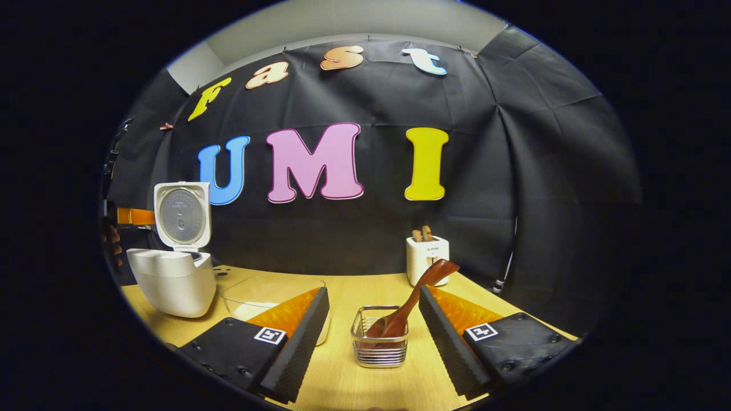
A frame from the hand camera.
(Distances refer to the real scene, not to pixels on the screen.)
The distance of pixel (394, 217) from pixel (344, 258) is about 272 millimeters.
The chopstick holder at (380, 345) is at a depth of 187 millimeters.
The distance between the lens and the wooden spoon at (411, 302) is 200 millimeters.
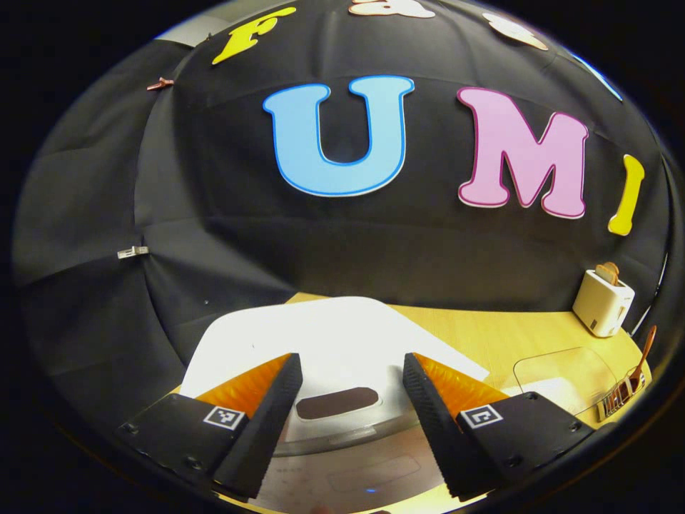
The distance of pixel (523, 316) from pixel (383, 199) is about 544 millimeters.
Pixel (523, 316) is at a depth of 484 millimeters.
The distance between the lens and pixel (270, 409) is 79 millimeters.
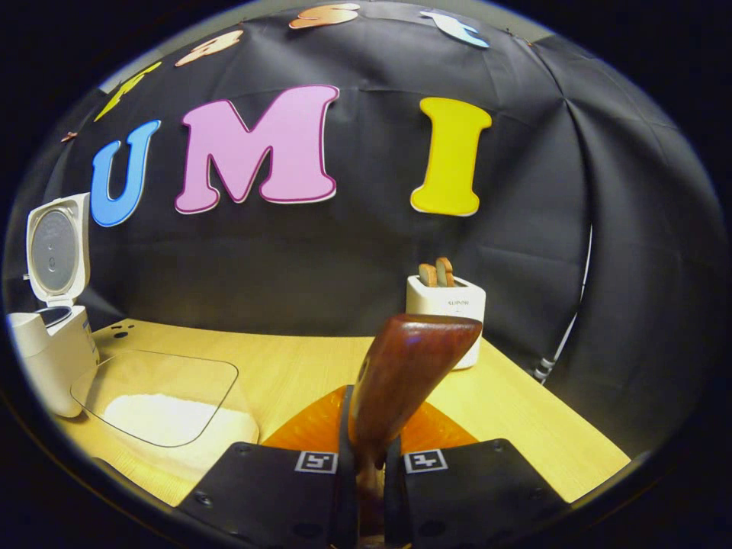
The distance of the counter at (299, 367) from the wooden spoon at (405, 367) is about 427 millimeters.
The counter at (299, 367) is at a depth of 431 millimeters.
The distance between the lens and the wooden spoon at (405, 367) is 66 millimeters.
